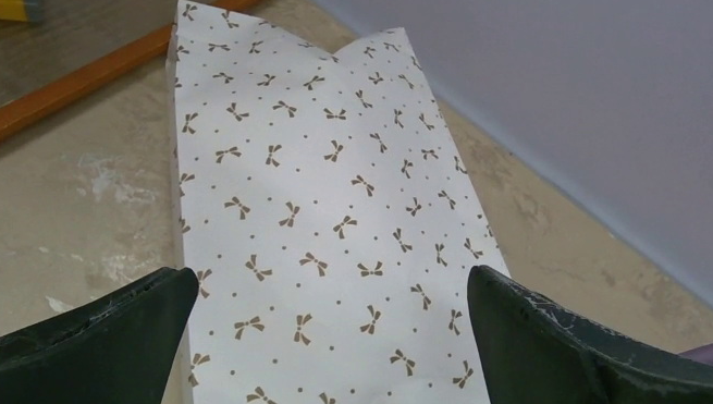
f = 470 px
> what depth is the spot at pixel 408,362 at
[1] 132.1 centimeters [2] 29.9 centimeters [3] 277.7 centimeters [4] 62.8 centimeters
[2] 29.9 centimeters
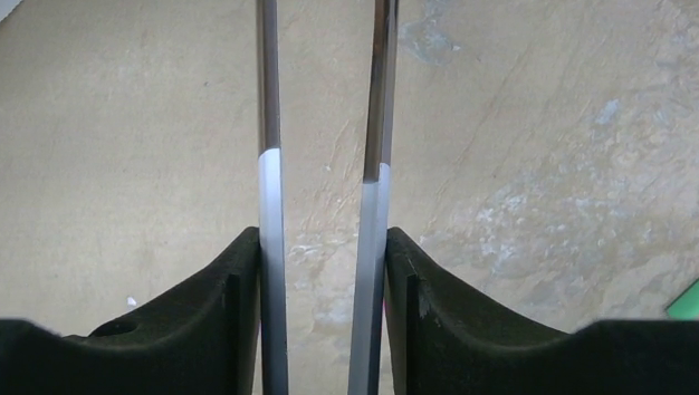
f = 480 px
> what depth is the spot at pixel 214,41 at
[1] 25.1 centimeters [2] 13.8 centimeters
[1] 25.1 centimeters
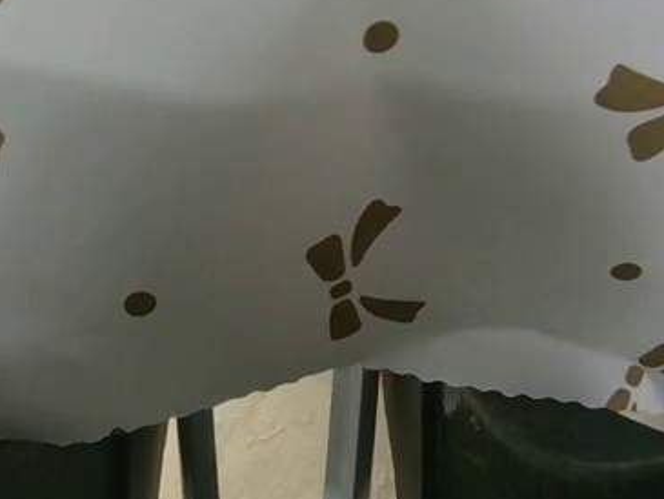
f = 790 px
> what depth is the spot at pixel 226,53 at
[1] 3.3 centimeters [2] 6.9 centimeters [3] 14.4 centimeters
[2] 6.9 centimeters
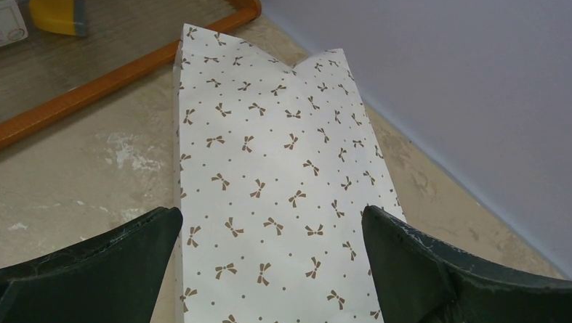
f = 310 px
> what depth is the spot at pixel 200,189 at
[1] 122.8 centimeters [2] 27.8 centimeters [3] 13.2 centimeters [4] 58.4 centimeters
[2] 27.8 centimeters
